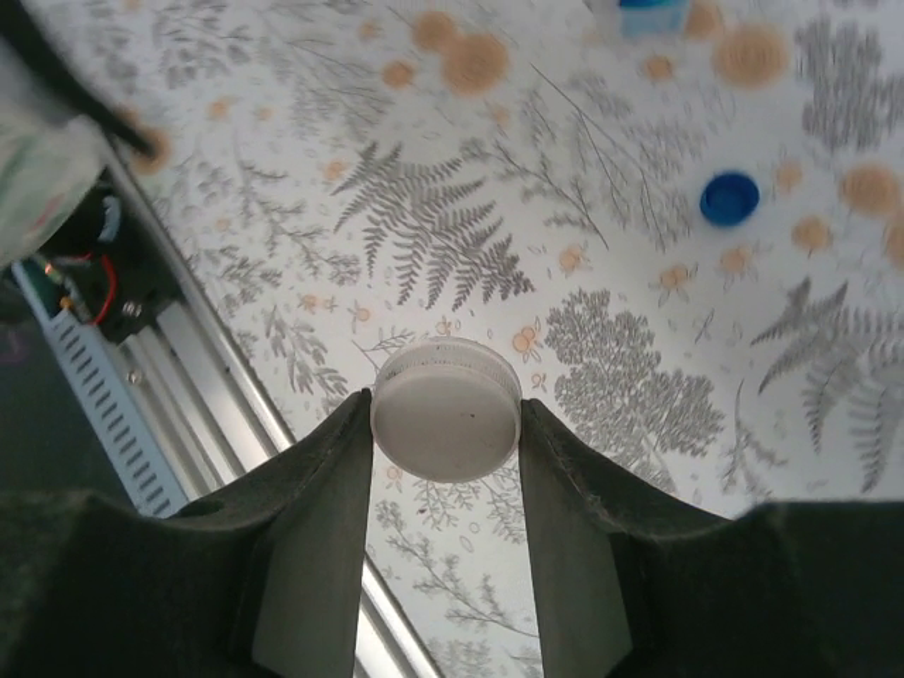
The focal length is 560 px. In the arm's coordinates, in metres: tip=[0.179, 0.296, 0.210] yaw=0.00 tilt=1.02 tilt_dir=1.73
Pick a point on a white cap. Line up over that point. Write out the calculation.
White cap: pixel (445, 425)
Spot straight below the gripper: (448, 408)
Gap right in the picture: about 0.002 m
Gap up in the picture: about -0.004 m
Picture right, in the arm's axes = (cos(yaw), sin(yaw)) = (cos(0.00), sin(0.00)) = (1.000, 0.000)
Picture up, in the arm's axes = (-sin(yaw), cos(yaw)) = (0.000, 1.000)
Move = gap right * picture right + gap up * picture up = 0.002 * (1.000, 0.000) + (-0.004) * (0.000, 1.000) = (0.002, -0.004) m
New position = tip + move = (0.179, 0.296) + (0.002, -0.004) = (0.181, 0.292) m
Distance to move = sqrt(0.002^2 + (-0.004)^2) = 0.004 m
Lined up already (within 0.02 m)? 0.004 < 0.02, so yes
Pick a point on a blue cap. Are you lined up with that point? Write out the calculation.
Blue cap: pixel (730, 198)
Spot straight below the gripper: (448, 408)
Gap right in the picture: about 0.117 m
Gap up in the picture: about 0.124 m
Picture right, in the arm's axes = (cos(yaw), sin(yaw)) = (cos(0.00), sin(0.00)) = (1.000, 0.000)
Picture up, in the arm's axes = (-sin(yaw), cos(yaw)) = (0.000, 1.000)
Move = gap right * picture right + gap up * picture up = 0.117 * (1.000, 0.000) + 0.124 * (0.000, 1.000) = (0.117, 0.124) m
New position = tip + move = (0.179, 0.296) + (0.117, 0.124) = (0.296, 0.420) m
Distance to move = sqrt(0.117^2 + 0.124^2) = 0.170 m
Lined up (within 0.02 m)? 0.170 >= 0.02, so no
